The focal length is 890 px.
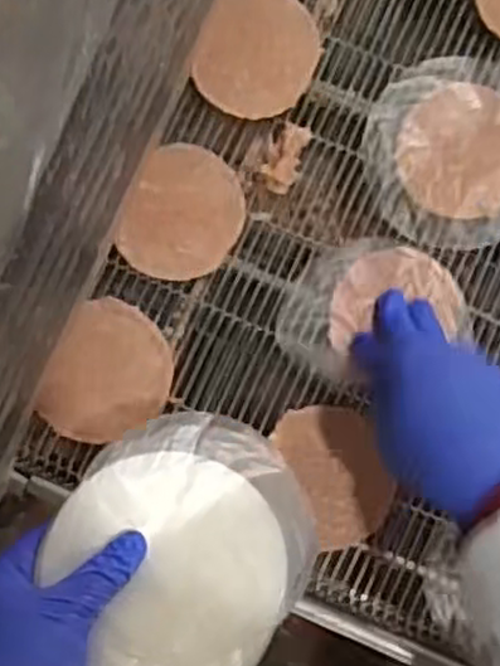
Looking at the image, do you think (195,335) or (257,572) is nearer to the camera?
(257,572)

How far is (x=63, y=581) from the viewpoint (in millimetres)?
430

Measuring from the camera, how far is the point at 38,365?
0.461 metres

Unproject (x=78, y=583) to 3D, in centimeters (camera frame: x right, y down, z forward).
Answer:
(-8.4, 12.4, 42.8)

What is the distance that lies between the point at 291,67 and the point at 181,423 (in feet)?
0.861

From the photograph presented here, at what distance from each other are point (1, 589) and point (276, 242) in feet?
0.897

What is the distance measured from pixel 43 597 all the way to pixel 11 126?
21.9cm

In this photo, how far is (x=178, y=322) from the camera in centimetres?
56.0

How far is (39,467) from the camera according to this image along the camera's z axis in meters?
0.542

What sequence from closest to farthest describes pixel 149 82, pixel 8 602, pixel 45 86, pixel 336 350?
pixel 45 86
pixel 8 602
pixel 149 82
pixel 336 350

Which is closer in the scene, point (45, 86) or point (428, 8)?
point (45, 86)

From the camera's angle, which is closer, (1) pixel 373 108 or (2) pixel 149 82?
(2) pixel 149 82

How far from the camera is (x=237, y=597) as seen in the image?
43.3cm

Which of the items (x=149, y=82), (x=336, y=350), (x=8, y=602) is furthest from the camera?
(x=336, y=350)

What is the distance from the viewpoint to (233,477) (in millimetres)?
458

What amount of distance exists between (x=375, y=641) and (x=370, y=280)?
0.220 meters

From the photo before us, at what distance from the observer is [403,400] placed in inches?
18.39

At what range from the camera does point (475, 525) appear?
405mm

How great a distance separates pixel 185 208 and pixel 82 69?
0.188 m

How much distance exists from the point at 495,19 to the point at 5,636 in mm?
484

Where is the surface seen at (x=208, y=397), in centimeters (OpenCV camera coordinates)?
(-2.6, 4.0, 55.1)

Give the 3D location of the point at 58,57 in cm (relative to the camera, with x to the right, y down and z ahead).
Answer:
(-7.7, -11.0, 37.0)

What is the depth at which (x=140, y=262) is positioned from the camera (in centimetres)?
55.7
